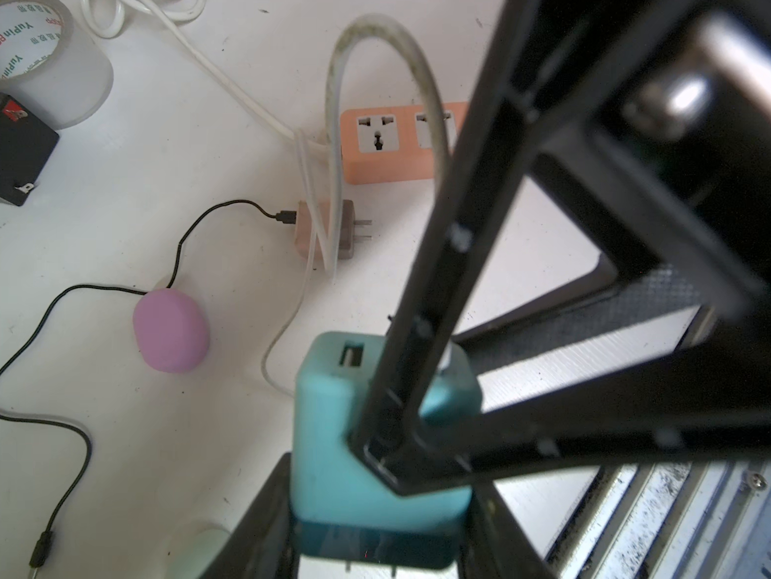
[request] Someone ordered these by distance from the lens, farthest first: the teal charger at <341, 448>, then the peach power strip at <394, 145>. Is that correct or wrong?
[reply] wrong
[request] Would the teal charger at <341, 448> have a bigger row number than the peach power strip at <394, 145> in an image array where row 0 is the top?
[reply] yes
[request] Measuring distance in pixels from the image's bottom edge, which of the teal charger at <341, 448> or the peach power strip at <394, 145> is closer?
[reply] the teal charger
